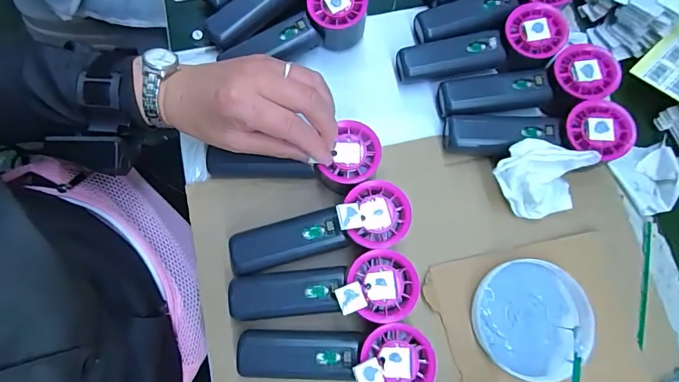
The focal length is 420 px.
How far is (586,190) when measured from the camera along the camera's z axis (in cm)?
41.9

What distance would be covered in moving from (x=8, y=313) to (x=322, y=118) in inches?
8.90

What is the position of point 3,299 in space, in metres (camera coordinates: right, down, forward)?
(-0.161, 0.052, 0.193)

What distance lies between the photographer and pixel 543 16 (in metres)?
0.405

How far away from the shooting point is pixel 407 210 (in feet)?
1.167

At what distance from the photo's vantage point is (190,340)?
40.7 centimetres

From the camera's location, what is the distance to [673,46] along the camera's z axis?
44.1cm

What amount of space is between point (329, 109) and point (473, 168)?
0.572 ft

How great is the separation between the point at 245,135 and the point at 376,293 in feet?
0.545

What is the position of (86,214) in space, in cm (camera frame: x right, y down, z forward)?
(-24.1, 2.2, 38.4)

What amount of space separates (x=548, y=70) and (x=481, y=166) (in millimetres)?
108

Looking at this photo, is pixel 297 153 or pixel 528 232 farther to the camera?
pixel 528 232

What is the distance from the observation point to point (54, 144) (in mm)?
336

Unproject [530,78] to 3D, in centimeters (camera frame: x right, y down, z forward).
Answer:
(18.3, -10.9, 40.8)

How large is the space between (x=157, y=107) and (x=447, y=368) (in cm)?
33.5

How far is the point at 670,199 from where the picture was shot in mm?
424

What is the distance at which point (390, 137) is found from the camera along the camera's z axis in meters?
0.425

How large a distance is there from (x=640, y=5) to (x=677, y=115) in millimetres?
120

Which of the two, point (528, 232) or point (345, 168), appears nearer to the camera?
point (345, 168)

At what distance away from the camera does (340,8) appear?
15.30 inches

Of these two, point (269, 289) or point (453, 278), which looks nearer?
point (269, 289)
